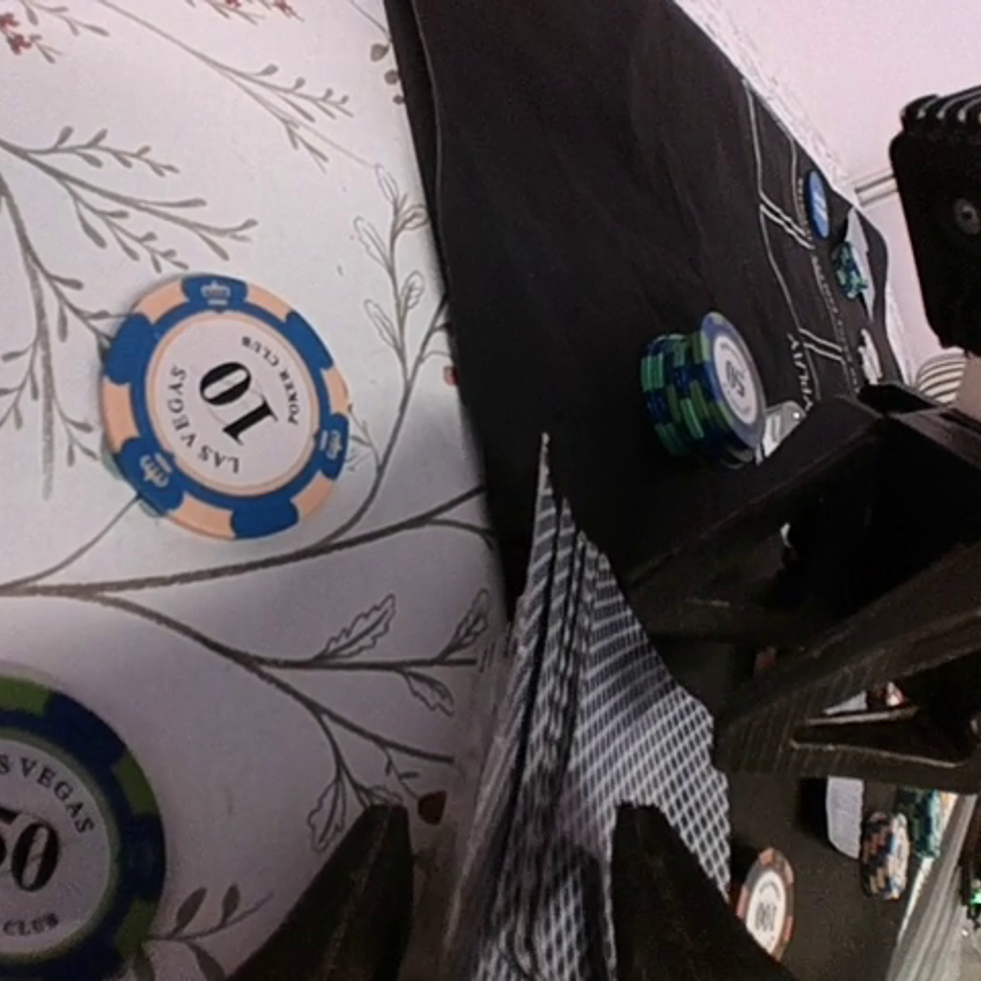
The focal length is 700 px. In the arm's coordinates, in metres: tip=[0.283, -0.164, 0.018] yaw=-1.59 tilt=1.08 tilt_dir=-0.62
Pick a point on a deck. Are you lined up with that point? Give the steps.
Deck: pixel (577, 757)
Where the gripper would land if it went straight down: (484, 831)
Gap right in the picture ≈ 0.023 m
Gap up in the picture ≈ 0.011 m
Picture right, in the arm's axes = (cos(yaw), sin(yaw)) = (cos(-1.59), sin(-1.59)) = (-0.019, -1.000)
Picture up, in the arm's axes = (-sin(yaw), cos(yaw)) = (1.000, -0.019)
Move = gap right × picture right + gap up × picture up = 0.023 × (-0.019, -1.000) + 0.011 × (1.000, -0.019) = (0.011, -0.023) m
New position = tip + move = (0.283, -0.164) + (0.011, -0.023) = (0.294, -0.187) m
Length of the move = √(0.011² + (-0.023)²) = 0.025 m
Lined up (within 0.02 m)? 0.025 ≥ 0.02, so no
